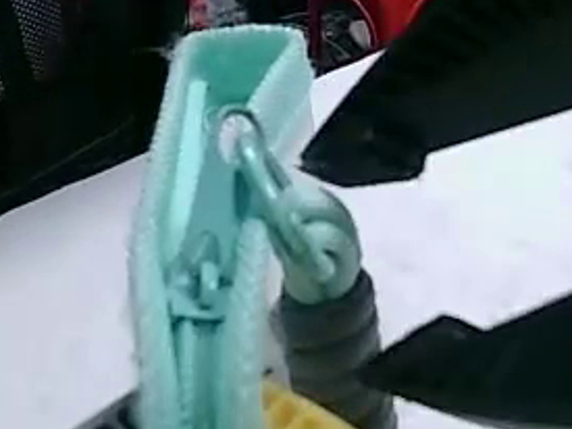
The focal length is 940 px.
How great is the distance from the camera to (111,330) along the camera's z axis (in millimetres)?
463

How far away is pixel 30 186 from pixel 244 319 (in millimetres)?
617

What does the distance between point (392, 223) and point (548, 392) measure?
1.307 feet

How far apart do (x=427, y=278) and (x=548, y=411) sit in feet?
1.176

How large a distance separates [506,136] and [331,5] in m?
1.308

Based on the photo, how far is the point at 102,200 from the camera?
568 mm

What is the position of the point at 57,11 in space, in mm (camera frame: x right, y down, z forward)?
(-160, -142, 650)

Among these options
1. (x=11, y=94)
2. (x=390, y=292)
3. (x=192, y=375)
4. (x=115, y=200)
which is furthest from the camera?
(x=11, y=94)

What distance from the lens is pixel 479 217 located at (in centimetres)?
49.4

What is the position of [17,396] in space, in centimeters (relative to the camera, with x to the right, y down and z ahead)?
(-12.4, 8.4, 43.2)

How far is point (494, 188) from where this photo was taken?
1.689 feet

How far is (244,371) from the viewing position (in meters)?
0.120

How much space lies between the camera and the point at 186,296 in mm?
125

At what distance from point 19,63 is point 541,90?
22.92 inches

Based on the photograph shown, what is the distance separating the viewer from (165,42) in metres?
0.732

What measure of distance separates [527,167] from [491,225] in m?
0.060

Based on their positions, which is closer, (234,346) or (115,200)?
(234,346)

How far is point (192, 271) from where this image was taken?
0.418 feet

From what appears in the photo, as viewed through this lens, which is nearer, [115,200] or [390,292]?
[390,292]

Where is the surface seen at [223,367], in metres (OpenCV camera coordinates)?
(-0.008, 0.020, 0.120)

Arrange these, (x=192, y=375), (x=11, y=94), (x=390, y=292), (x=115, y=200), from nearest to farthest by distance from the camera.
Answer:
1. (x=192, y=375)
2. (x=390, y=292)
3. (x=115, y=200)
4. (x=11, y=94)

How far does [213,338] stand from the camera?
0.404 ft
